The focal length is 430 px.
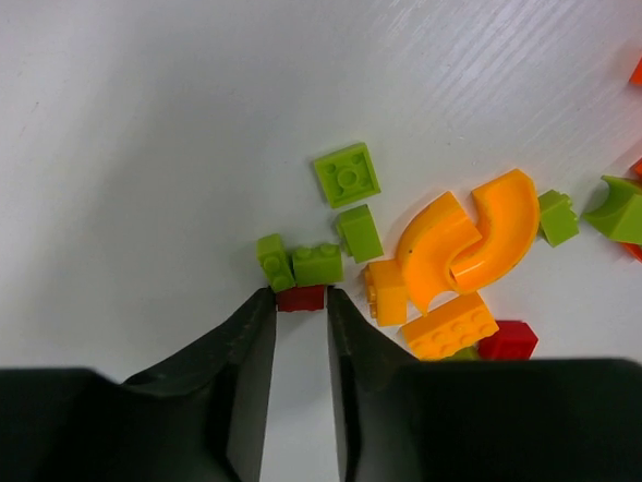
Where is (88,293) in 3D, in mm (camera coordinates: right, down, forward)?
(-78, 18, 142)

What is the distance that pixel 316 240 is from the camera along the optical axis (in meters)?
0.140

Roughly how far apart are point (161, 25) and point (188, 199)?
47mm

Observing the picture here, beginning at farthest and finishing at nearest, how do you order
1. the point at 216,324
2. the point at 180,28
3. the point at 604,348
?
the point at 604,348, the point at 216,324, the point at 180,28

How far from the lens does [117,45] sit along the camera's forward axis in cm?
10.5

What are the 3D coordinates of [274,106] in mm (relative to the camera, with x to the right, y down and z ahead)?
(-13, -37, 116)

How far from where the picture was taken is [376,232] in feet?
0.438

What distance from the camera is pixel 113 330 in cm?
15.1

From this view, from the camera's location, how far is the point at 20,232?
0.128 m

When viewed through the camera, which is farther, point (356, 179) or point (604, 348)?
point (604, 348)

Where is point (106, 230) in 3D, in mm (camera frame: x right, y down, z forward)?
(-66, -3, 130)

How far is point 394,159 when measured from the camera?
0.419ft

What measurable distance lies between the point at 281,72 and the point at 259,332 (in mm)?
69

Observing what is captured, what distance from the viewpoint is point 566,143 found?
0.130 metres

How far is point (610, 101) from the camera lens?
125 mm

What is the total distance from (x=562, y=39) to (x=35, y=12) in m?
0.133

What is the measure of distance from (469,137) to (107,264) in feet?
0.392

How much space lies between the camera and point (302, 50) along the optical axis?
110mm

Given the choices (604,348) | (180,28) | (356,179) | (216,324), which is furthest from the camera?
(604,348)

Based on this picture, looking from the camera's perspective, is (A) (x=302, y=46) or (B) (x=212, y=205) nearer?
(A) (x=302, y=46)

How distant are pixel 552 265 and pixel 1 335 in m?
0.198

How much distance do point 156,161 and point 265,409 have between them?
3.14 inches

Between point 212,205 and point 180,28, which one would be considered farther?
point 212,205
